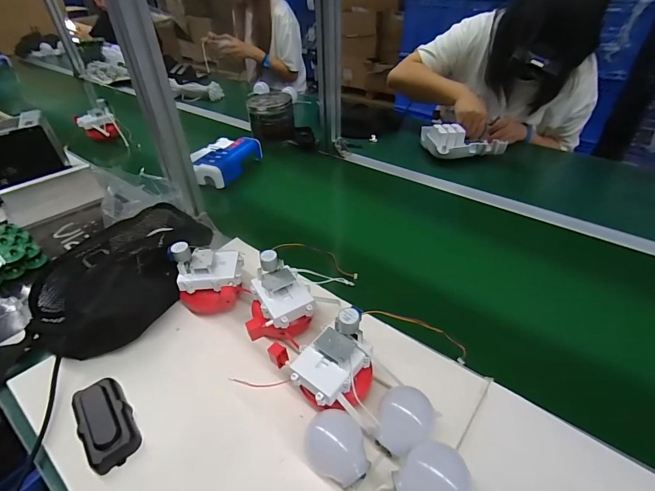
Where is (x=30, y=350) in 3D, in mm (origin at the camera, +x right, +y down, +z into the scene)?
(-413, 145, 498)

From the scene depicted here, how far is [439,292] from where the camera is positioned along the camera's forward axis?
1.005m

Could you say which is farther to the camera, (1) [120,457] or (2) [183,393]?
(2) [183,393]

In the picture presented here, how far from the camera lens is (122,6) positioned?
467 mm

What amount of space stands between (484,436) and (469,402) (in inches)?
1.44

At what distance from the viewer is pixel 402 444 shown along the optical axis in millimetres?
364

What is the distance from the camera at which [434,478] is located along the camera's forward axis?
330mm

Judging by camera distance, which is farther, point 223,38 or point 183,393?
point 223,38

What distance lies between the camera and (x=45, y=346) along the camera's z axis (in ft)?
1.644

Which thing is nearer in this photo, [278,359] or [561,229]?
[278,359]

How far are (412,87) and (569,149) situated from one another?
1.693 feet

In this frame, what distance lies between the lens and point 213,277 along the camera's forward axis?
514 mm

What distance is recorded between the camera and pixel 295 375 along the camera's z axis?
39.3 centimetres

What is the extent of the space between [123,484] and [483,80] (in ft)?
3.854

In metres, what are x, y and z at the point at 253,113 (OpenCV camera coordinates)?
(-0.206, -0.366, 0.995)

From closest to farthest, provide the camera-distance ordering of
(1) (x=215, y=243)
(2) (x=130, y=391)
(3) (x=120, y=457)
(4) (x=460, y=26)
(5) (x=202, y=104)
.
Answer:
(3) (x=120, y=457)
(2) (x=130, y=391)
(1) (x=215, y=243)
(4) (x=460, y=26)
(5) (x=202, y=104)

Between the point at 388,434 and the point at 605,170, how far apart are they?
117.8 cm

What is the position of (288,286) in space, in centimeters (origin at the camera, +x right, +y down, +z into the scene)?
(-5.3, 5.5, 48.4)

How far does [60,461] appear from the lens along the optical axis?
15.45 inches

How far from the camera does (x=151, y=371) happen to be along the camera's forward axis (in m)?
0.478

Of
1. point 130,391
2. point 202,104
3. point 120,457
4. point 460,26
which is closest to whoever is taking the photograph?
point 120,457

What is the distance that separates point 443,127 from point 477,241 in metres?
0.312

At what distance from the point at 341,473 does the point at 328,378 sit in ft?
0.289
